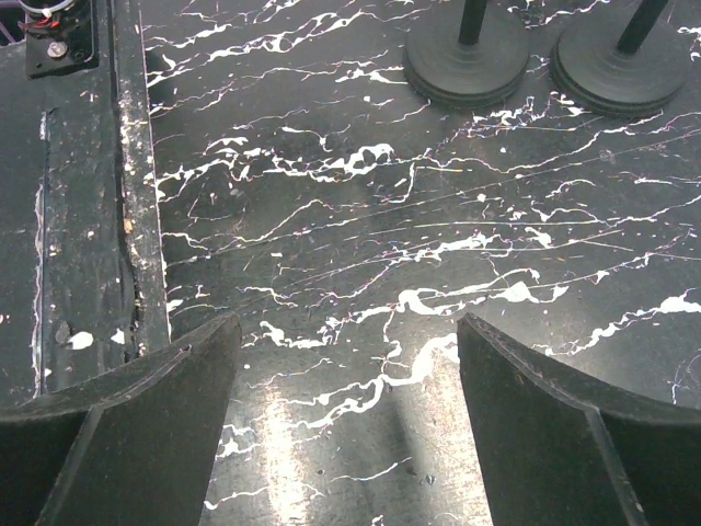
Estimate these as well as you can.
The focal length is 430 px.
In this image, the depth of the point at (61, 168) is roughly 15.1 inches.
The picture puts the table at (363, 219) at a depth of 13.3 inches.
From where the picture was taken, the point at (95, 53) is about 16.8 inches away.
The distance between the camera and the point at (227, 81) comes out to 15.8 inches.
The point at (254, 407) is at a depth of 11.6 inches.
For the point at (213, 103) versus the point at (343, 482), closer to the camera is the point at (343, 482).
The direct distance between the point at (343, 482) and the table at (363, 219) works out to 7.4 inches.
